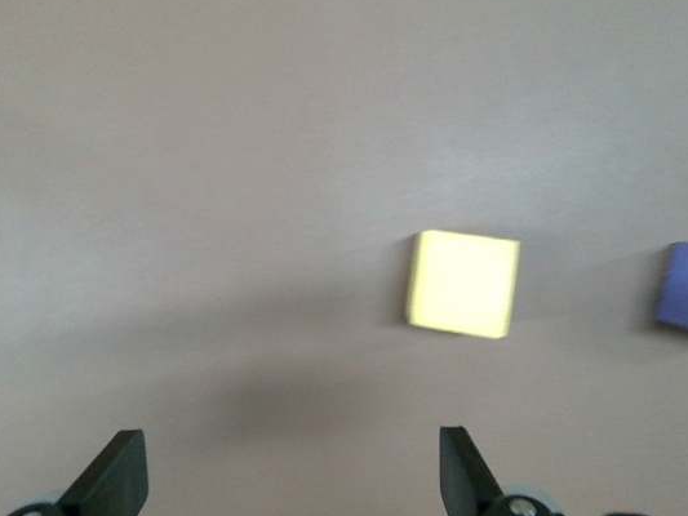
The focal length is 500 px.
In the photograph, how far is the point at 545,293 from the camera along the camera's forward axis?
14.79 inches

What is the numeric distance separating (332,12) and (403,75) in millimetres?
74

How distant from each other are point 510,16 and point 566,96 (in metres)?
0.072

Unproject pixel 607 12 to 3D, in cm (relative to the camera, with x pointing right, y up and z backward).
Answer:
(19.1, 17.9, -36.4)

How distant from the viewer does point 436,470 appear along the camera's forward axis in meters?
0.385

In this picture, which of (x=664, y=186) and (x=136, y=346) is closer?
(x=664, y=186)

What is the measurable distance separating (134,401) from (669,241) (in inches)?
16.87

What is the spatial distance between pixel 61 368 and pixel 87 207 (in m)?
0.136

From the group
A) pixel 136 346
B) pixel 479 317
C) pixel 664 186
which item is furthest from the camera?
pixel 136 346

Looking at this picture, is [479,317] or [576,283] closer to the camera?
[479,317]

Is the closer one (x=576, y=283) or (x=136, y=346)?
(x=576, y=283)

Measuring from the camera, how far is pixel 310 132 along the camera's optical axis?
0.384m

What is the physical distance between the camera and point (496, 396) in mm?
380

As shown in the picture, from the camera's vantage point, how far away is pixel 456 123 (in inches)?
14.79

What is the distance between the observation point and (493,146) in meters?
0.374

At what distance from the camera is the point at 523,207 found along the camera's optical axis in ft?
1.229

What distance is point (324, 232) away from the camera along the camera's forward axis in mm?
386

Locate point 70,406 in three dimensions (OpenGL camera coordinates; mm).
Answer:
(-228, -124, -406)

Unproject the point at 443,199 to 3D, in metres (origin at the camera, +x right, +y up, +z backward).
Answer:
(0.074, 0.044, -0.378)

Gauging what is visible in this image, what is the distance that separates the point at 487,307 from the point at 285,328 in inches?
6.12

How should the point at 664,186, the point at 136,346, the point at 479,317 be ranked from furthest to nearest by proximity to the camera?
1. the point at 136,346
2. the point at 664,186
3. the point at 479,317

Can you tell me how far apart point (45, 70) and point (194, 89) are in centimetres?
12.9

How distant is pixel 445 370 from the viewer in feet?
1.255
